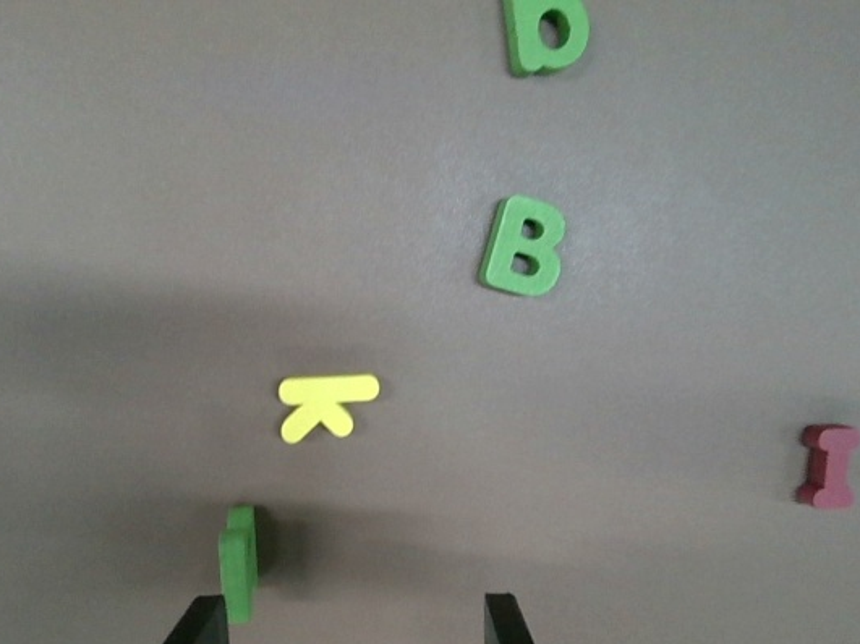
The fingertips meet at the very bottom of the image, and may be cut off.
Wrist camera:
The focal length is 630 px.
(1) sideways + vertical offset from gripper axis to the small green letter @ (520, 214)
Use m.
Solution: right: 0.05 meters, then up: 0.11 meters
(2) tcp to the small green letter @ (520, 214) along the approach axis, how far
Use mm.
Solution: approximately 56 millimeters
